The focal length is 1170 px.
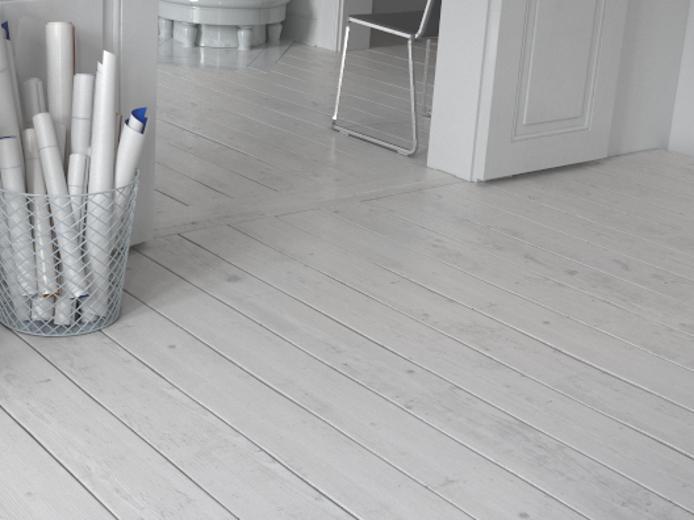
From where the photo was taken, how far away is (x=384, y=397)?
2.48 metres

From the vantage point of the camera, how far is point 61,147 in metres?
2.68

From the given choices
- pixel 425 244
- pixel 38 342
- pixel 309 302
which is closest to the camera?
pixel 38 342

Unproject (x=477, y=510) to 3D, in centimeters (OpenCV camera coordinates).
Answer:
(23, 44, 209)

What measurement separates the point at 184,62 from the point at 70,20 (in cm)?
307

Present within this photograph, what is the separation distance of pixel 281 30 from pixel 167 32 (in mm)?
697

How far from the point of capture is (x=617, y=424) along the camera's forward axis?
2.45 meters

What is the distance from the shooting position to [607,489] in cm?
220

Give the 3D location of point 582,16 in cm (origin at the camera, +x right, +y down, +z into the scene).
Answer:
(82, -85, 410)

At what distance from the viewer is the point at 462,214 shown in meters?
3.73

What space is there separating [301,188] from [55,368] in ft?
5.07

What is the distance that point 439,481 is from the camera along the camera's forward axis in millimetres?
2176

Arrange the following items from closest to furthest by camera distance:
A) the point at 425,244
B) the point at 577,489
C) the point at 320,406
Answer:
the point at 577,489, the point at 320,406, the point at 425,244

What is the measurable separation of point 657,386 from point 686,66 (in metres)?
2.37

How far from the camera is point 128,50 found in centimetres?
297

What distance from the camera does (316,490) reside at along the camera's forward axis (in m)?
2.11

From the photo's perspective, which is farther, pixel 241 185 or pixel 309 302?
pixel 241 185

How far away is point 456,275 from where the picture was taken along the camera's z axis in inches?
126

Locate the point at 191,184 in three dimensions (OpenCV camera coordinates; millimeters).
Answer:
(-517, -251, 3838)

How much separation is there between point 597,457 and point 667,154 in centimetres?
260

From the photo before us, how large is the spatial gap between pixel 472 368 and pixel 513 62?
1.60 metres

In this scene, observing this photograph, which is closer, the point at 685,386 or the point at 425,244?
the point at 685,386

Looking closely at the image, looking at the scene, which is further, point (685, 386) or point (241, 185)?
point (241, 185)
